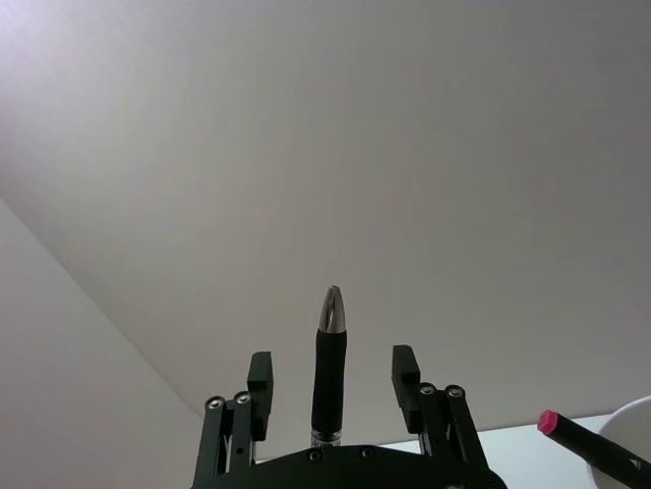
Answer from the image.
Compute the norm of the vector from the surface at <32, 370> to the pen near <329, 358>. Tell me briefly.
Approximately 66.8 cm.
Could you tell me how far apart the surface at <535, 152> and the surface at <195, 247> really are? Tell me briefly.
Best guess: 41.8 cm.
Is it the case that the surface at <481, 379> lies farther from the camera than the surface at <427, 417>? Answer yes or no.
Yes.
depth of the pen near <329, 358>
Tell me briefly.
I'd estimate 14.8 cm.
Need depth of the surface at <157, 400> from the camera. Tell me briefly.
Depth: 73.5 cm.
